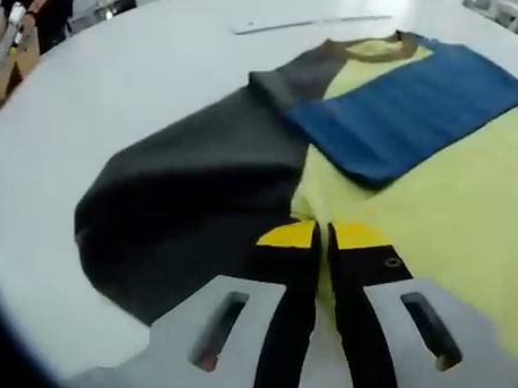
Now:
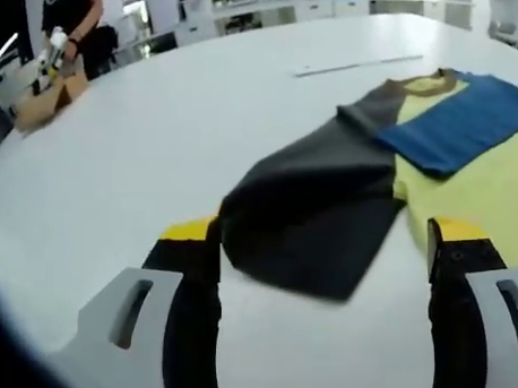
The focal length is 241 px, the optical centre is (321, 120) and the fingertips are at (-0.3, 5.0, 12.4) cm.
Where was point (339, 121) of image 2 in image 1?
[248, 94]
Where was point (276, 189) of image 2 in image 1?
[135, 193]
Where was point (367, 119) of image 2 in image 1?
[285, 91]
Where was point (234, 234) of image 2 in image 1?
[90, 249]
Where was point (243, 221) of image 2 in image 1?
[98, 233]
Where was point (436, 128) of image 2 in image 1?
[379, 108]
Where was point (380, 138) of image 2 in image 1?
[293, 121]
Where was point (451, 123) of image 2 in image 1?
[404, 103]
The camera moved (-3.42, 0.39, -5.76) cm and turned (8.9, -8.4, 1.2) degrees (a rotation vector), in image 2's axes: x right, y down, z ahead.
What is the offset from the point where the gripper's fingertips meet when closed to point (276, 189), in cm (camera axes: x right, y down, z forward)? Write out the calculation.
Match in image 1: (135, 193)
Lens distortion: too large to triangulate
Depth by eye: about 16.4 cm
Right of the camera: about -3.2 cm
Down from the camera: about 4.9 cm
From the fingertips = (right, down, depth) - fingertips = (-3.2, 4.9, 16.4) - (-0.3, 5.0, 12.4) = (-2.9, -0.1, 4.0) cm
If I closed now, would that point be between the fingertips? no
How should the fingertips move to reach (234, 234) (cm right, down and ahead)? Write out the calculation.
Match in image 1: (90, 249)
Lens distortion: too large to triangulate
Depth by eye: about 14.1 cm
Right of the camera: about -5.9 cm
Down from the camera: about 7.7 cm
From the fingertips = (right, down, depth) - fingertips = (-5.9, 7.7, 14.1) - (-0.3, 5.0, 12.4) = (-5.6, 2.7, 1.7) cm
If I closed now, would that point be between the fingertips? no
